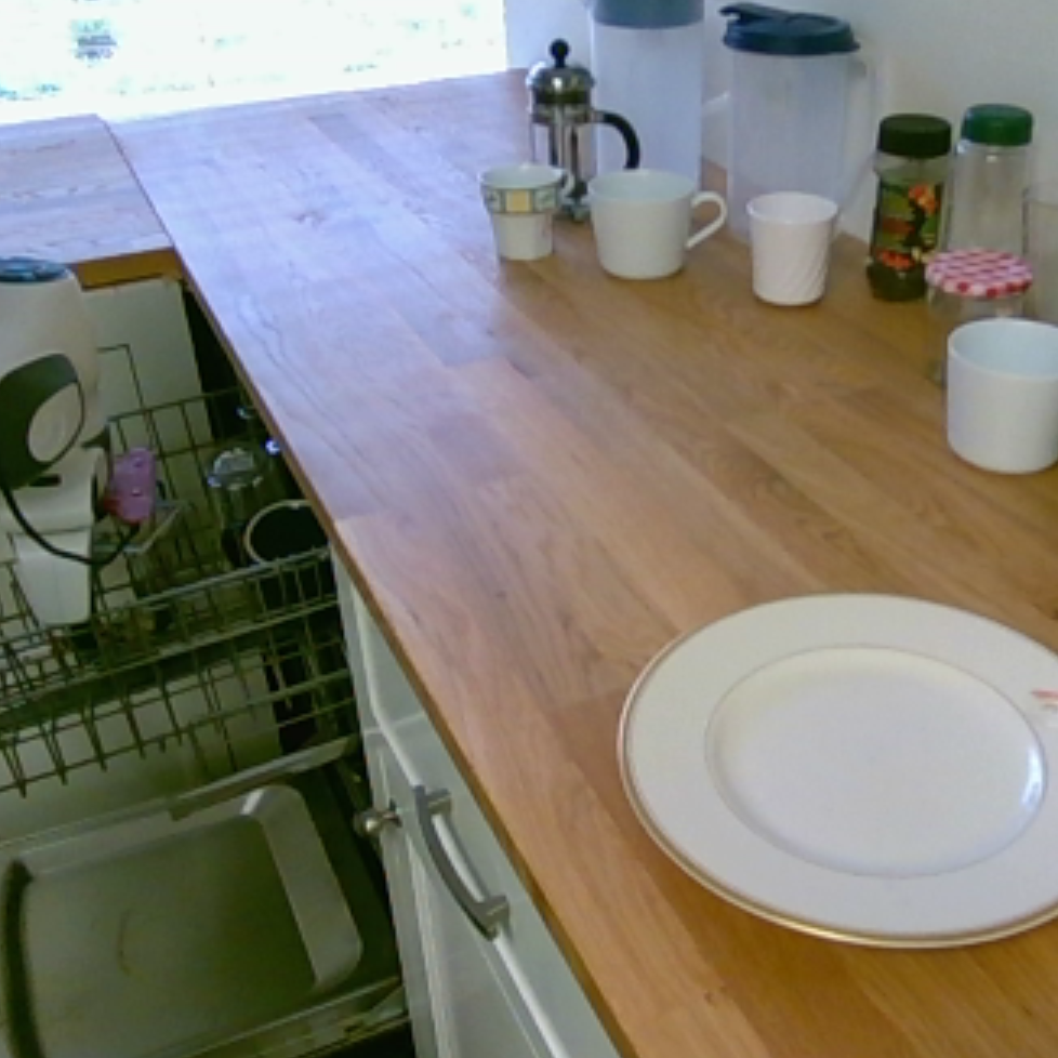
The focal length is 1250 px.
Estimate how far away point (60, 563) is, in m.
0.928
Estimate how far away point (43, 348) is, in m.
0.865
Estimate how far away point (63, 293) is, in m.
0.890
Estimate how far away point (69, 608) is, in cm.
94.7
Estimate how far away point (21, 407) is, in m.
0.825
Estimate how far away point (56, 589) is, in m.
0.935
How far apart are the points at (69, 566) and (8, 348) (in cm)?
17.5
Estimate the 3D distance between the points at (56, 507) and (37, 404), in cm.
10.9
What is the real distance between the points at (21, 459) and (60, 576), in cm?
12.8
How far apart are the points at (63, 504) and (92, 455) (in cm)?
5.2
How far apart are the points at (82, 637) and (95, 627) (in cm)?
1.6
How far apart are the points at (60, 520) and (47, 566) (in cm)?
3.7
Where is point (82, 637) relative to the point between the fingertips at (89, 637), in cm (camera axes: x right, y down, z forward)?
0.0, -0.1, -1.2
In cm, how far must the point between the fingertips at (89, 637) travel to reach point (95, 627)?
2.3
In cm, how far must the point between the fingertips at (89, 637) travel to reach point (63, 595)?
15.7
